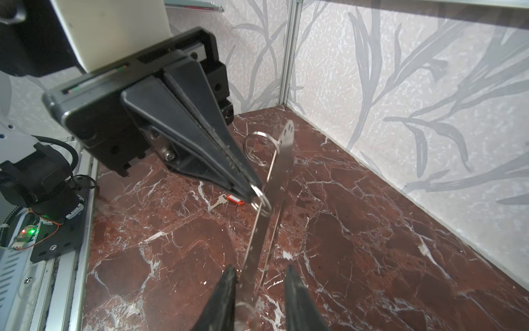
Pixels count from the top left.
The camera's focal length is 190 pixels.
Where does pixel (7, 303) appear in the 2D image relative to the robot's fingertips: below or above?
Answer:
In the 2D image, pixel (7, 303) is below the robot's fingertips.
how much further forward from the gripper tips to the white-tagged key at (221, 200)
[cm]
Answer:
The white-tagged key at (221, 200): 31.1 cm.
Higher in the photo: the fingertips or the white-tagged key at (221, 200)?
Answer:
The white-tagged key at (221, 200) is higher in the photo.
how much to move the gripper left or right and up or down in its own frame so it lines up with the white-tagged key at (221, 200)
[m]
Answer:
You'd move 0.085 m to the left and 0.186 m down.
